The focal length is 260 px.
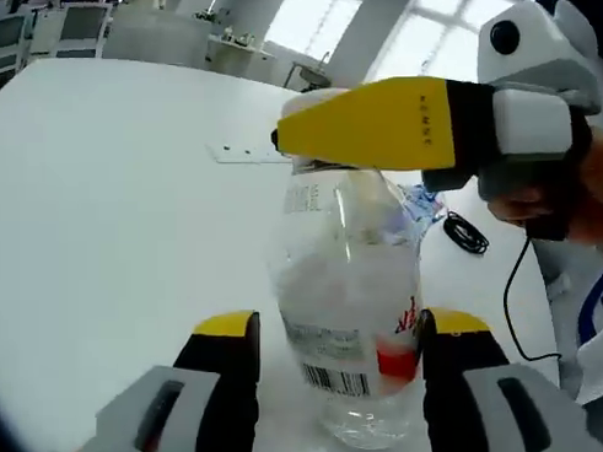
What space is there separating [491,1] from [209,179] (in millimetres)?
3137

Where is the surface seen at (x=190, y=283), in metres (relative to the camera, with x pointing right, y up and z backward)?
(-0.083, -0.043, -0.177)

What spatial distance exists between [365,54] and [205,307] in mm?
3192

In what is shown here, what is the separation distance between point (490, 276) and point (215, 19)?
12.341 feet

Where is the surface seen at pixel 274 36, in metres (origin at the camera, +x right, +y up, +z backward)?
(-0.587, 3.150, -3.514)

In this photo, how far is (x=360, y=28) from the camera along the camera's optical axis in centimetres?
244.9

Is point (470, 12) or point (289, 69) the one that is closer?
point (470, 12)

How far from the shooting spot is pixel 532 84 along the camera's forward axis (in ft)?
0.246

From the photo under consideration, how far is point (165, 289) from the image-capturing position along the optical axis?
16.3 centimetres

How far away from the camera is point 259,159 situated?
373mm

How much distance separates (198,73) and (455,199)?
90.5 centimetres

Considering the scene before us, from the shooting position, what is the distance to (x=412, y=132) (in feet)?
0.188

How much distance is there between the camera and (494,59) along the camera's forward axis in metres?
0.093

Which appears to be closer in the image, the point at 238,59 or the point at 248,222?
the point at 248,222

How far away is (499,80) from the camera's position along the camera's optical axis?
0.317ft

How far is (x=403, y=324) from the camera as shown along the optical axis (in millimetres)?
82

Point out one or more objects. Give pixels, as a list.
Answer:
- clear plastic bottle (353,312)
- white table (101,214)
